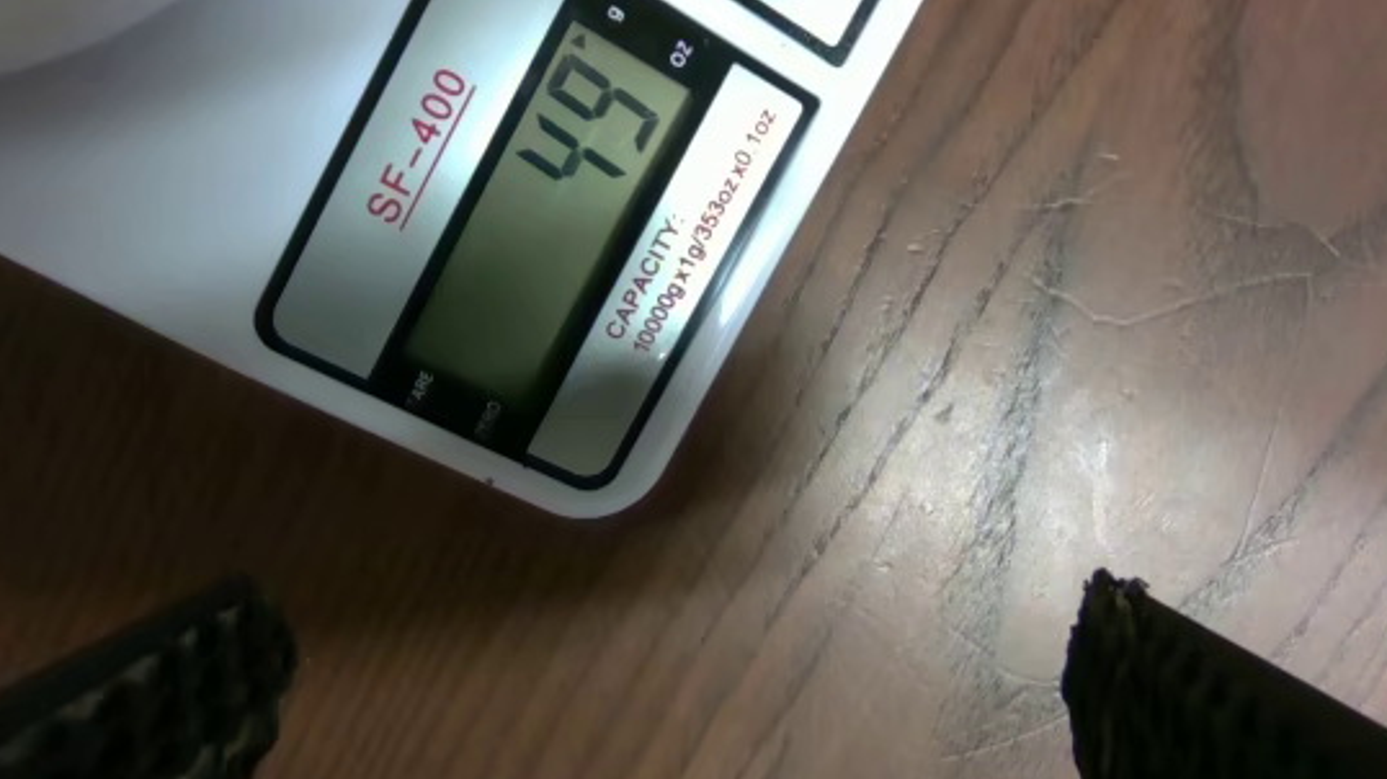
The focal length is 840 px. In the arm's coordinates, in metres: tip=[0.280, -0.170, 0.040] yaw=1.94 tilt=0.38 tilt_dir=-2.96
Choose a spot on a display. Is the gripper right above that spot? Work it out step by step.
Display: at (581, 156)
Where the gripper would land: (657, 505)
Offset right in the picture ~ -0.012 m
Offset up in the picture ~ 0.057 m
Picture right, in the arm's axes = (cos(yaw), sin(yaw)) = (cos(1.94), sin(1.94)) = (-0.361, 0.933)
Picture up, in the arm's axes = (-sin(yaw), cos(yaw)) = (-0.933, -0.361)
Move = offset right * picture right + offset up * picture up = -0.012 * (-0.361, 0.933) + 0.057 * (-0.933, -0.361) = (-0.049, -0.032) m
New position = tip + move = (0.280, -0.170) + (-0.049, -0.032) = (0.231, -0.202) m
Distance to move = sqrt((-0.049)**2 + (-0.032)**2) = 0.059 m
Lined up (within 0.02 m)? 0.059 >= 0.02, so no
